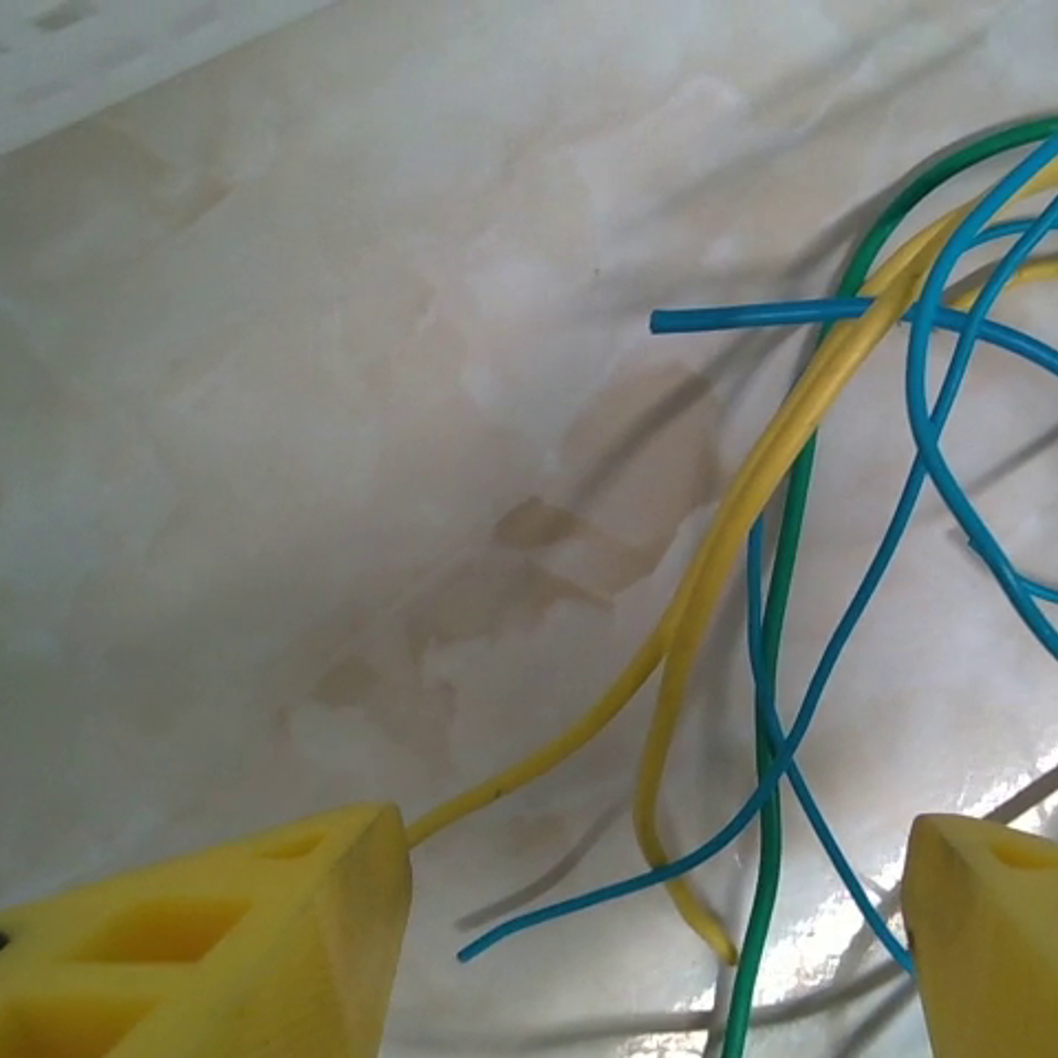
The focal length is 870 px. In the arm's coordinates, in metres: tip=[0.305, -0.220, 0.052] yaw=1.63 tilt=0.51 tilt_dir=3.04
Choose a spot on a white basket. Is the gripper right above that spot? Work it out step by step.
White basket: at (45, 65)
Going straight down, the gripper lands at: (635, 774)
Error right in the picture ≈ -0.089 m
Error up in the picture ≈ 0.105 m
Picture right, in the arm's axes = (cos(yaw), sin(yaw)) = (cos(1.63), sin(1.63)) = (-0.059, 0.998)
Picture up, in the arm's axes = (-sin(yaw), cos(yaw)) = (-0.998, -0.059)
Move = error right × picture right + error up × picture up = -0.089 × (-0.059, 0.998) + 0.105 × (-0.998, -0.059) = (-0.100, -0.095) m
Goal = tip + move = (0.305, -0.220) + (-0.100, -0.095) = (0.205, -0.315) m
Distance to move = √((-0.100)² + (-0.095)²) = 0.138 m
Lined up (within 0.02 m)? 0.138 ≥ 0.02, so no
